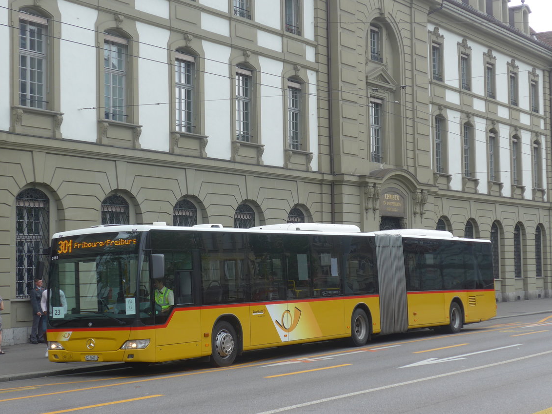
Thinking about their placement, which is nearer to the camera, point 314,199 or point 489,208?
point 314,199

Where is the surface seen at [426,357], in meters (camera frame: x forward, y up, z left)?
(16.12, -2.92, -2.92)

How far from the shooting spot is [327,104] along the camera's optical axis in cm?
3090

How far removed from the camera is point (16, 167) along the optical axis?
2023cm

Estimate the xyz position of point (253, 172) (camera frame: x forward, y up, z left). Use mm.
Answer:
(27229, 1144, 736)

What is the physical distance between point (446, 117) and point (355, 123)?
8.66 meters

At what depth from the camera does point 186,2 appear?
25.0 metres

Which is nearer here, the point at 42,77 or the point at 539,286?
the point at 42,77

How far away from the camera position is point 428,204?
117 feet

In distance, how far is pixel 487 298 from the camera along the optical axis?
2609 cm

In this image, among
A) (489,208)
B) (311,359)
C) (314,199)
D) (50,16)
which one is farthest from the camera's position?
(489,208)

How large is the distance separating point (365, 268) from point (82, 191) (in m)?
7.64

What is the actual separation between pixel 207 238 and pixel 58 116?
7224 millimetres

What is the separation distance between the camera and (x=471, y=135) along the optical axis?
134ft

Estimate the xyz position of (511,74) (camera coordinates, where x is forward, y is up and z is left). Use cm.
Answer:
(4498, 716, -1272)

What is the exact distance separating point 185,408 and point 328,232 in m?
9.87

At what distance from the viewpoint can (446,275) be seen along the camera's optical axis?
946 inches

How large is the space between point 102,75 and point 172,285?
30.6 ft

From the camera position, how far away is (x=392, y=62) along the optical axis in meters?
35.1

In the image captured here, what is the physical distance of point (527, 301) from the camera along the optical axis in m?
42.6

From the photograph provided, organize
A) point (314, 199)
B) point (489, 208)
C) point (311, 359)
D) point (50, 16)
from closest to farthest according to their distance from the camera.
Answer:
1. point (311, 359)
2. point (50, 16)
3. point (314, 199)
4. point (489, 208)

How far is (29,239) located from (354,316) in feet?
27.2

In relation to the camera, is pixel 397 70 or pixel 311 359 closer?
pixel 311 359
